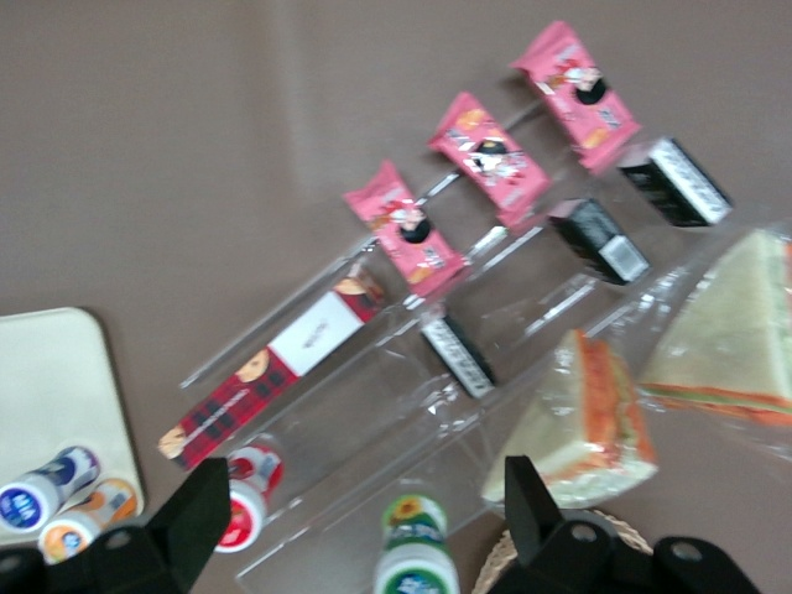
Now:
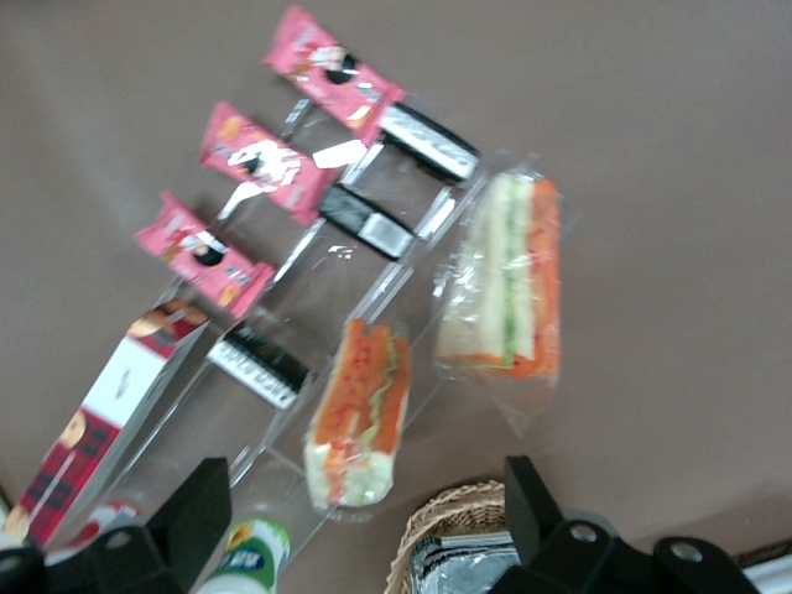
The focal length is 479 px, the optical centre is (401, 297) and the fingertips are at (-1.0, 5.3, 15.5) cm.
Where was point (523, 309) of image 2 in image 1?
out of view
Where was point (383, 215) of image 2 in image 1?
[626, 239]
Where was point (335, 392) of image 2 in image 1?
[587, 395]
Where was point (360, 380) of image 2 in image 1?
[601, 389]
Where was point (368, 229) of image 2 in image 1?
[609, 248]
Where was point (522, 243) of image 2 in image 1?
[789, 300]
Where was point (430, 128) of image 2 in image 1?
[694, 170]
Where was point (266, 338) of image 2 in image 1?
[461, 326]
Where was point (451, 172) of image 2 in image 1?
[701, 215]
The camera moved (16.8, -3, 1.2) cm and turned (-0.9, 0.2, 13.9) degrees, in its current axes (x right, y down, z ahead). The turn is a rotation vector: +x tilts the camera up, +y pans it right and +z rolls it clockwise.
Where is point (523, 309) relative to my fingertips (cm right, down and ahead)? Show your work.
Same point in image 1: out of view, so can't triangulate
Estimated depth ≈ 27.6 cm
Right of the camera = (x − centre x) × depth ÷ focal length = (523 − 401) × 27.6 ÷ 479 = 7.0 cm
Down from the camera = (y − centre y) × depth ÷ focal length = (309 − 297) × 27.6 ÷ 479 = 0.7 cm
From the fingertips = (right, down, depth) − fingertips = (7.0, 0.7, 27.6) − (-1.0, 5.3, 15.5) = (8.0, -4.6, 12.1) cm
Between the fingers? no
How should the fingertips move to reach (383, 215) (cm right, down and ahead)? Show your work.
Same point in image 1: (626, 239)
Lens distortion: small
Without the rotation = (626, 239) rotated by (0.9, -0.2, -13.9) degrees = (603, 179)
Parallax in x = 603 − 383 = 220 px
Pixels from centre = 603 − 401 = 202 px
Depth = (focal length × move right − pixels from centre × move ahead) ÷ parallax = (479 × 16.8 − 202 × 1.2) ÷ 220 = (8047.2 − 242.4) ÷ 220 = 7804.8 ÷ 220 = 35.5 cm
Right of the camera = (x − centre x) × depth ÷ focal length = (383 − 401) × 35.5 ÷ 479 = -1.3 cm
Down from the camera = (y − centre y) × depth ÷ focal length = (215 − 297) × 35.5 ÷ 479 = -6.1 cm
From the fingertips = (right, down, depth) − fingertips = (-1.3, -6.1, 35.5) − (-1.0, 5.3, 15.5) = (-0.3, -11.4, 20.0) cm
Between the fingers? no
